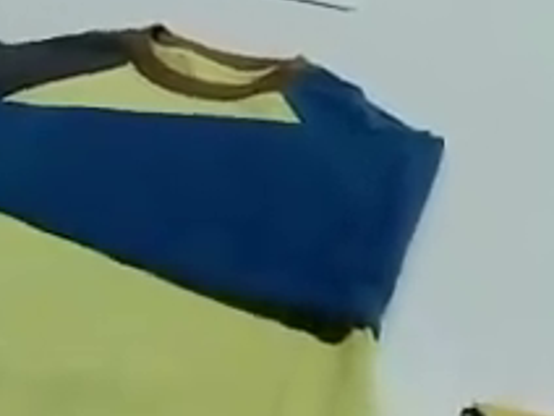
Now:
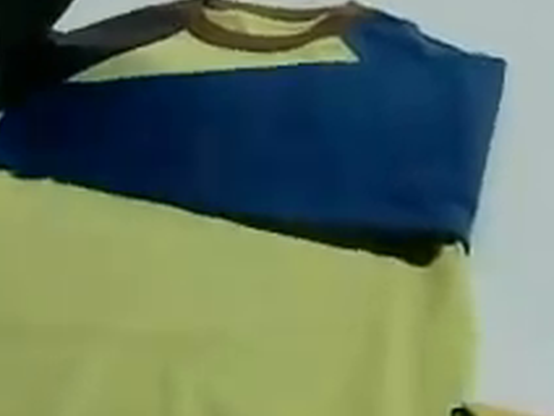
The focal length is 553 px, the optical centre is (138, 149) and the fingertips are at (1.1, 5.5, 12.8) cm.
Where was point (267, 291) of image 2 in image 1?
[179, 351]
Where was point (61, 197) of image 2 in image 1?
out of view
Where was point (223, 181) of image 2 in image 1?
[147, 231]
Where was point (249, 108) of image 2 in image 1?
[183, 157]
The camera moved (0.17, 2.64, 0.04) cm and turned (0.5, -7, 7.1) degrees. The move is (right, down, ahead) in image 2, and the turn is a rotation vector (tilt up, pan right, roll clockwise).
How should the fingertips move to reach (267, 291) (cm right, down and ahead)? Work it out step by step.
Same point in image 1: (179, 351)
Lens distortion: too large to triangulate
Estimated depth ≈ 23.1 cm
Right of the camera ≈ 5.6 cm
Down from the camera ≈ 6.2 cm
Offset = (right, down, depth) − fingertips = (5.6, 6.2, 23.1) − (1.1, 5.5, 12.8) = (4.5, 0.7, 10.3) cm
Would the fingertips close on that exact spot? no
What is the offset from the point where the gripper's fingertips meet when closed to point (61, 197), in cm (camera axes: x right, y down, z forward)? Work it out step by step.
Same point in image 1: out of view, so can't triangulate
Estimated depth ≈ 31.6 cm
Right of the camera = (x − centre x) × depth ÷ focal length = (61 − 138) × 31.6 ÷ 553 = -4.4 cm
Down from the camera = (y − centre y) × depth ÷ focal length = (197 − 149) × 31.6 ÷ 553 = 2.7 cm
Offset = (right, down, depth) − fingertips = (-4.4, 2.7, 31.6) − (1.1, 5.5, 12.8) = (-5.5, -2.8, 18.8) cm
Would the fingertips close on that exact spot? no
